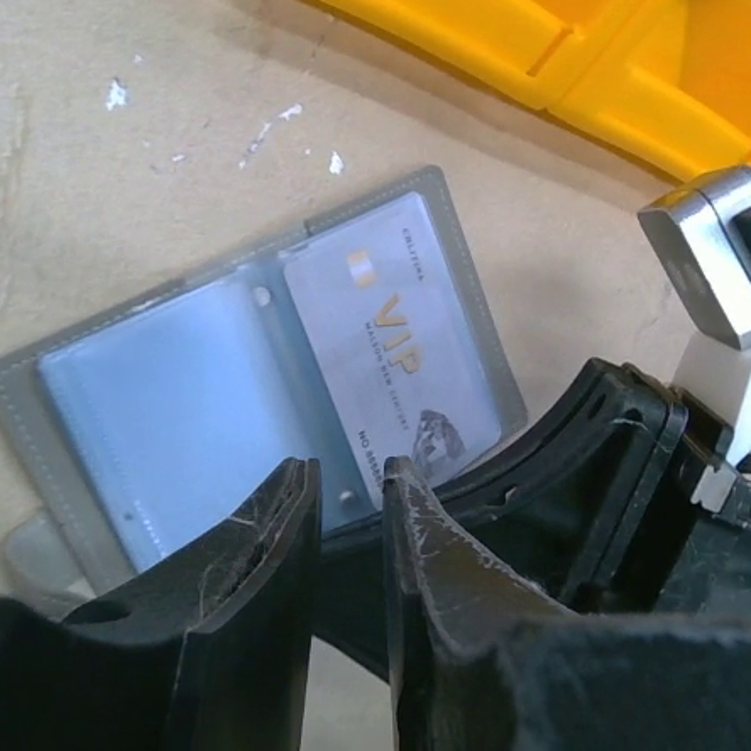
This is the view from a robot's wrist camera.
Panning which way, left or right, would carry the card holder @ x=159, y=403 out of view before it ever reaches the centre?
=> right
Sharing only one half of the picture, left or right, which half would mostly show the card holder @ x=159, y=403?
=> left
